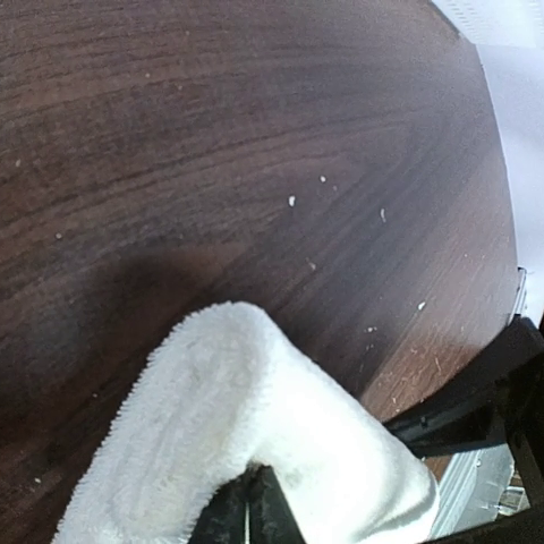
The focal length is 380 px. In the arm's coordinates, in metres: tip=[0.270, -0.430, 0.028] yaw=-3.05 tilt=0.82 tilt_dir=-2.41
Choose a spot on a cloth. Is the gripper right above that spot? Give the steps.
Cloth: pixel (232, 431)
Where the gripper would land: (201, 456)
Gap right in the image: about -0.013 m, after correcting for the viewing angle (in raw pixels, the point is right of the landing spot)
Gap up in the image: about 0.021 m
Image right, in the arm's axes = (cos(yaw), sin(yaw)) = (cos(-3.05), sin(-3.05)) = (-0.996, -0.091)
Image up, in the arm's axes = (-sin(yaw), cos(yaw)) = (0.091, -0.996)
Move = gap right * image right + gap up * image up = -0.013 * (-0.996, -0.091) + 0.021 * (0.091, -0.996) = (0.015, -0.020) m
Goal = tip + move = (0.270, -0.430) + (0.015, -0.020) = (0.285, -0.450) m
Distance to move = sqrt(0.015^2 + (-0.020)^2) = 0.025 m
Lined up (within 0.02 m)? 0.025 >= 0.02, so no
